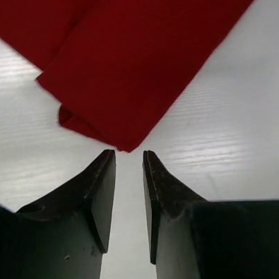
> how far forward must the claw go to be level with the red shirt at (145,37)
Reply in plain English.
The forward offset of the red shirt at (145,37) from the gripper's fingertips along the approach axis is 105 mm.
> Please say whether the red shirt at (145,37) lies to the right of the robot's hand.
Yes.
